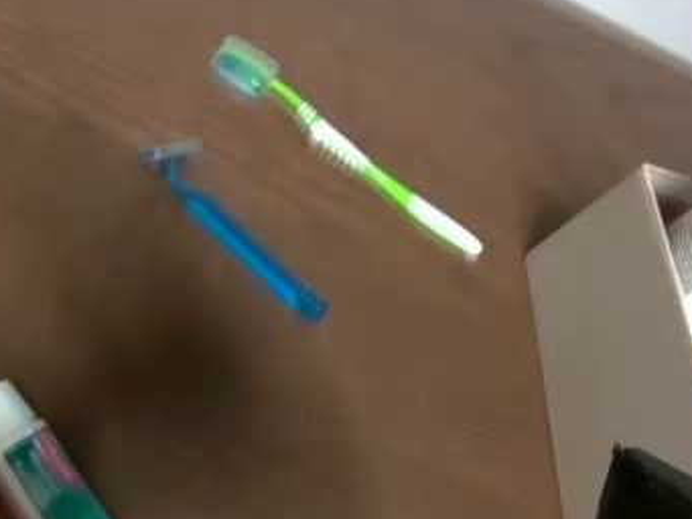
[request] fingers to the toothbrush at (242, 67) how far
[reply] Close to 31.3 cm.
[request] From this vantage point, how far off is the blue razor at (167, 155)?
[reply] Looks like 33.1 cm.
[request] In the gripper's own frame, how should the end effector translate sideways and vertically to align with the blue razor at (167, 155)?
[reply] Move 5.3 cm to the left and 2.8 cm down.
